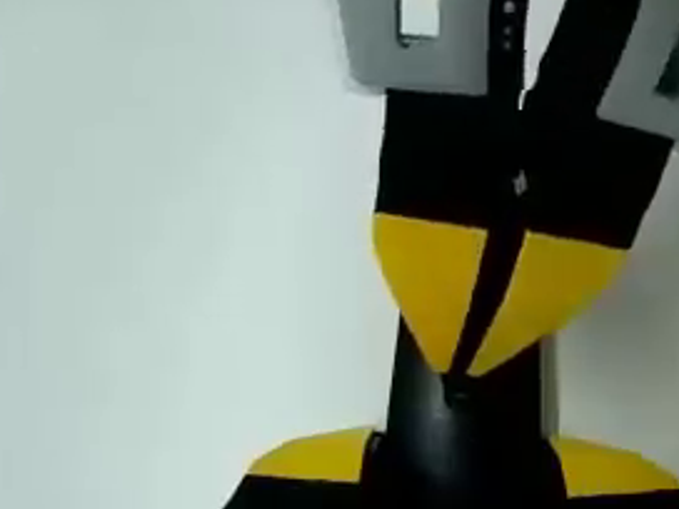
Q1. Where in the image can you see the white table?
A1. (x=68, y=280)

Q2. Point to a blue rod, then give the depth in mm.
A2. I don't see the blue rod anywhere in the frame.

